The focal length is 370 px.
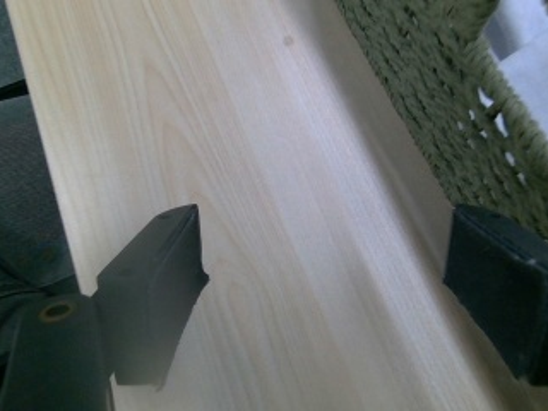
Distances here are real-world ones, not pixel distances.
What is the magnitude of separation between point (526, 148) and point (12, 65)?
1.33 metres

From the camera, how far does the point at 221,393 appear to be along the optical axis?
17.2 cm

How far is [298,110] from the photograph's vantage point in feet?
0.65

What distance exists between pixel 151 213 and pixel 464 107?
15.3 centimetres

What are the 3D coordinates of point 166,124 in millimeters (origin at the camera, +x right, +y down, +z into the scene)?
(-59, -45, 207)

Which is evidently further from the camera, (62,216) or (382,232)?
(62,216)

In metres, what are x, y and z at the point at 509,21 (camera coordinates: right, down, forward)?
(0.103, -0.081, 0.158)

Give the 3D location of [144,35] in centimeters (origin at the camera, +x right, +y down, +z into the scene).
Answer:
(-7.6, -10.1, 22.2)

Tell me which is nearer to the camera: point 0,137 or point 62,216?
point 62,216

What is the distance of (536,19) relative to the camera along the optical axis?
158mm

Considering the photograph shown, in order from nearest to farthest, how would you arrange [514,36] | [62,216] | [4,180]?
[514,36]
[62,216]
[4,180]

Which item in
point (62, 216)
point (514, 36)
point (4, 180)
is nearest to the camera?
point (514, 36)

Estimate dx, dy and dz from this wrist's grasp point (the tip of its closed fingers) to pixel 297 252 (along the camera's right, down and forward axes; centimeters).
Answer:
(-0.2, 1.4, 6.9)

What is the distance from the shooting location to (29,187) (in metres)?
0.30

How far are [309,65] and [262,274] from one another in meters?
0.11

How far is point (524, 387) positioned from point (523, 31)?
0.505ft

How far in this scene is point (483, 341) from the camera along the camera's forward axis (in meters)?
0.16

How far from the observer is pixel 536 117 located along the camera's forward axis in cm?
15.3

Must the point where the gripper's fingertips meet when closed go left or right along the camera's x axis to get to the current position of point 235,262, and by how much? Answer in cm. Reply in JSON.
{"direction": "left", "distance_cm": 3.3}

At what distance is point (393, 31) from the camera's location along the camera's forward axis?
6.20 inches

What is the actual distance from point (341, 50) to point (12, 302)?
306mm

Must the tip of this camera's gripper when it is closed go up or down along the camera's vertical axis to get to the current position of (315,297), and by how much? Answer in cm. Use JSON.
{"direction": "down", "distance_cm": 3.5}

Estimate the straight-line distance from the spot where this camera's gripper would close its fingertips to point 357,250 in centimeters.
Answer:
7.1

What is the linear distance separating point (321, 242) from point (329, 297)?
0.086 feet

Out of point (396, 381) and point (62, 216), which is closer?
point (396, 381)

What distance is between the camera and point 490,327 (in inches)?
3.15

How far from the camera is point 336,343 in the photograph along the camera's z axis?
169 millimetres
